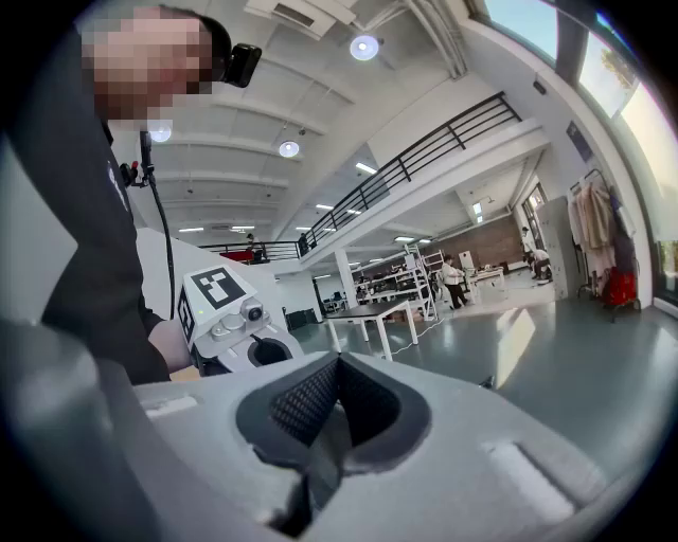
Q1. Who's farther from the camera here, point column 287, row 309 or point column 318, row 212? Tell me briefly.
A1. It's point column 318, row 212.

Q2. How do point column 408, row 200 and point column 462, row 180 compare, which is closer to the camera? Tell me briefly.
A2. Going with point column 462, row 180.

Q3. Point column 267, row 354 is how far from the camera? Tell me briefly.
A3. That's 0.19 meters.

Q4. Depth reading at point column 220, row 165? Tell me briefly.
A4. The depth is 4.16 meters.

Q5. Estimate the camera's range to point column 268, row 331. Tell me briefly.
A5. Maybe 0.20 meters.

